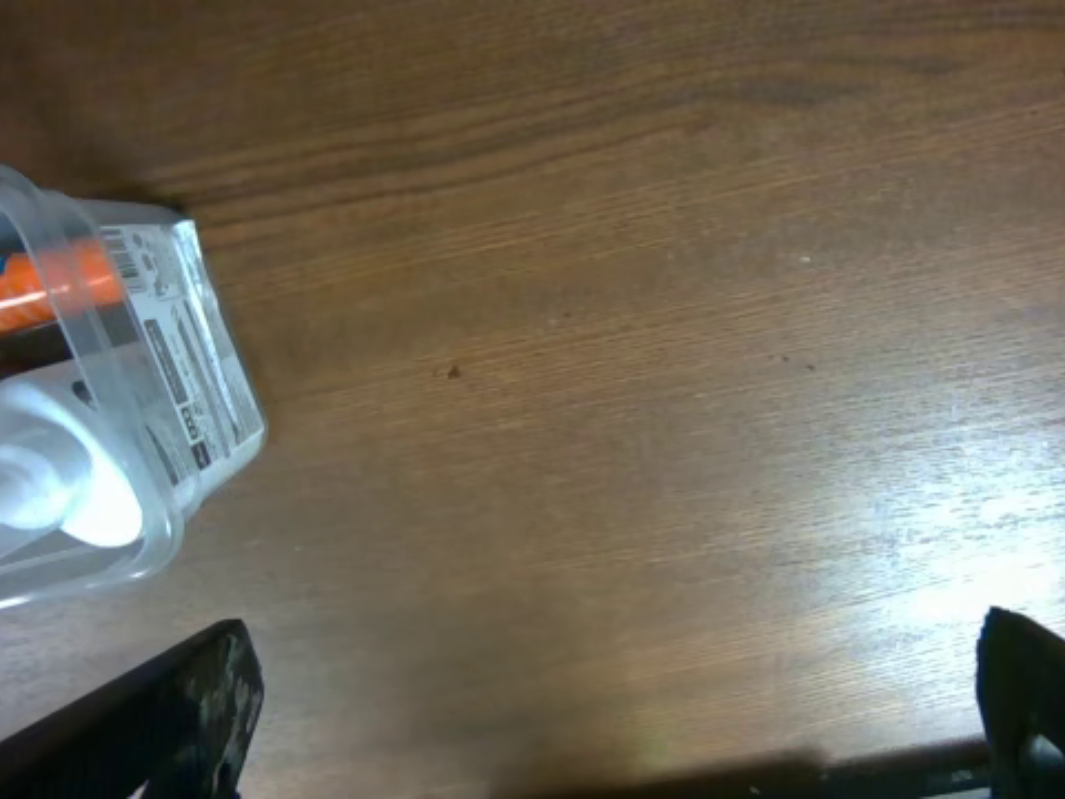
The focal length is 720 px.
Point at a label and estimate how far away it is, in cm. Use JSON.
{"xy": [189, 345], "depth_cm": 26.4}
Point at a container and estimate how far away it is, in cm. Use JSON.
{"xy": [52, 285], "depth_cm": 20.5}
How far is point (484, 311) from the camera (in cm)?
30.5
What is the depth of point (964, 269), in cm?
29.5
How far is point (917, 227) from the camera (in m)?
0.291
